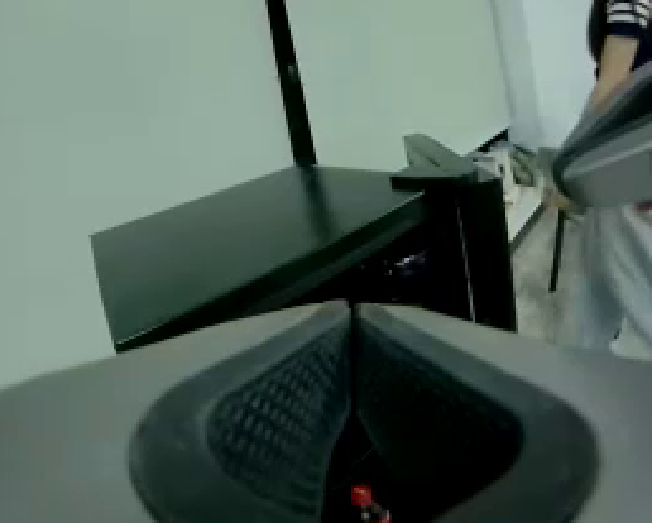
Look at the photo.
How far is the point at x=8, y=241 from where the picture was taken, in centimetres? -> Around 81 centimetres.
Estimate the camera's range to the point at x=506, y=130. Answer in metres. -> About 2.36 metres from the camera.
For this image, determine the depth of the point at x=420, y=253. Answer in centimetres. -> Roughly 49 centimetres.
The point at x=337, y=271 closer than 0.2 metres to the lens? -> No.
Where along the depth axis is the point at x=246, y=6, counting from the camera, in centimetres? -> It's roughly 103 centimetres from the lens.
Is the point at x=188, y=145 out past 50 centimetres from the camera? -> Yes.
